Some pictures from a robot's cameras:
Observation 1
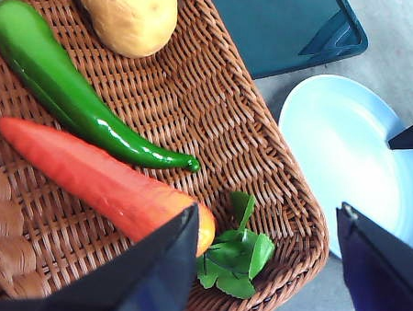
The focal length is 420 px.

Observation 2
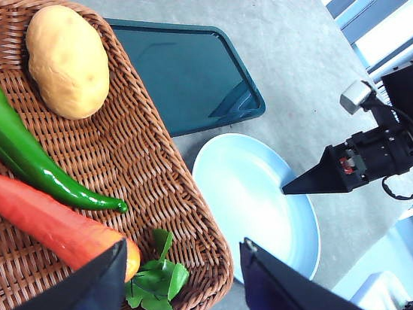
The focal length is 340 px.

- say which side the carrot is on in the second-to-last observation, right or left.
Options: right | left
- left
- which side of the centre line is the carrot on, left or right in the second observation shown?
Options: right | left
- left
